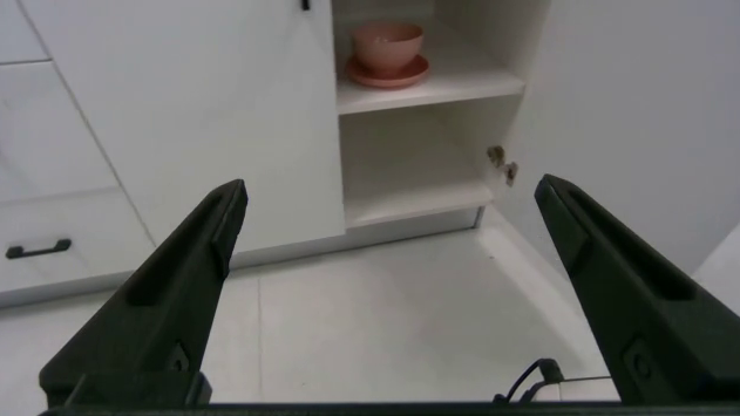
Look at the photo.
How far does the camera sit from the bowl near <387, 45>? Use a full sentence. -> The z-distance from the camera to the bowl near <387, 45> is 27.3 inches.
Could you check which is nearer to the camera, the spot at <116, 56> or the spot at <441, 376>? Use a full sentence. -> In this photo, of the spot at <116, 56> and the spot at <441, 376>, the one closer to the camera is the spot at <116, 56>.
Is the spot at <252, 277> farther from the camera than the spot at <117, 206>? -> yes
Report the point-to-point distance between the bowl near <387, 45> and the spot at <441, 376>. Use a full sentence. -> The segment joining the bowl near <387, 45> and the spot at <441, 376> has a length of 24.1 inches.
